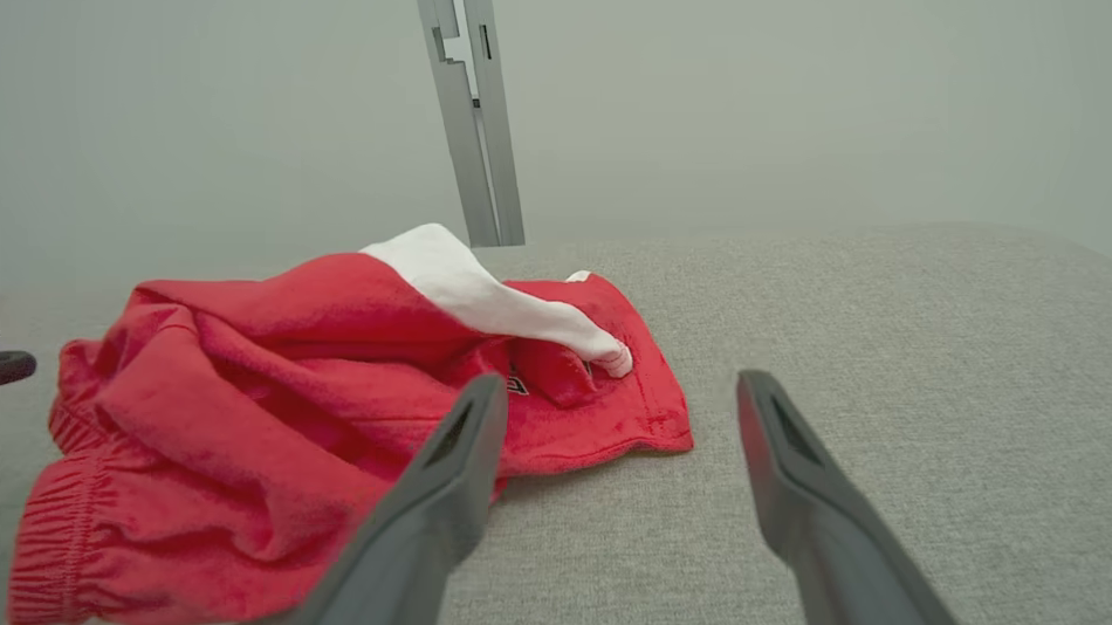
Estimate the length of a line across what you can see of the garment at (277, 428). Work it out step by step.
True span ≈ 25.2 cm
Endpoints: (30, 498), (644, 326)
Apparent span = √((644 − 30)² + (498 − 326)²) = 638 px
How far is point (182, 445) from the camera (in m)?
0.180
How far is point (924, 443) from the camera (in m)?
0.246
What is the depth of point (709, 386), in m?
0.282
